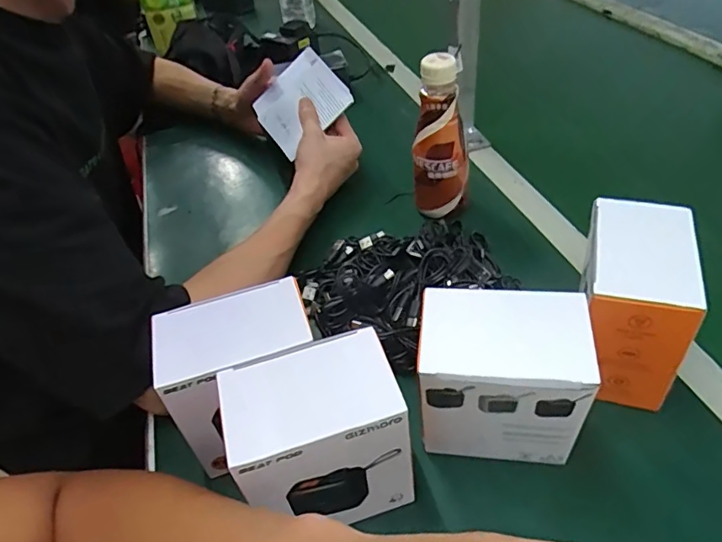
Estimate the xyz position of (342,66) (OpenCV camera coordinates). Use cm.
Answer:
(-2.7, -30.2, 78.1)

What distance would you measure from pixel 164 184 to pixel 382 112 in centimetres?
30.0

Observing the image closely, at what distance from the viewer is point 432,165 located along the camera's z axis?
1.726 ft

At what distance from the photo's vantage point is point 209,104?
0.728 m

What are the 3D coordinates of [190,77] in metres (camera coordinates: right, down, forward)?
(-0.245, -0.279, 0.760)

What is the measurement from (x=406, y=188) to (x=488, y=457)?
1.119 feet

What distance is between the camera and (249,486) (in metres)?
0.281

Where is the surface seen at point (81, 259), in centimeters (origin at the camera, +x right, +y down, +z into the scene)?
(-19.9, -0.8, 37.6)

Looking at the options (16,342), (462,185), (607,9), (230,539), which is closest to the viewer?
(230,539)

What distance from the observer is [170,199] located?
2.154 feet

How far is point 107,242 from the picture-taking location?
1.268ft

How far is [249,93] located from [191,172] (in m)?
0.127

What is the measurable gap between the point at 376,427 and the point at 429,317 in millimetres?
77

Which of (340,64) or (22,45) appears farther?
(340,64)

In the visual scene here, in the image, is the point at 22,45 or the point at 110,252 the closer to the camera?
the point at 110,252

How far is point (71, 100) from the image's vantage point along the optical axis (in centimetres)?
46.2

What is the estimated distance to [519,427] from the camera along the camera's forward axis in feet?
1.078

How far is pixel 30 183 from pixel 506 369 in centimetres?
32.8

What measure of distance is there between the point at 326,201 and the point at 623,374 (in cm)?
34.5

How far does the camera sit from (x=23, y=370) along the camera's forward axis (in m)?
0.480

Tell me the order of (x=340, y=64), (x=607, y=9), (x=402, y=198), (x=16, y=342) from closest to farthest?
(x=16, y=342) → (x=402, y=198) → (x=340, y=64) → (x=607, y=9)

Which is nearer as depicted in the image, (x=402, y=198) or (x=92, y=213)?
(x=92, y=213)

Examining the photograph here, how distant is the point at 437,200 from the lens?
558mm
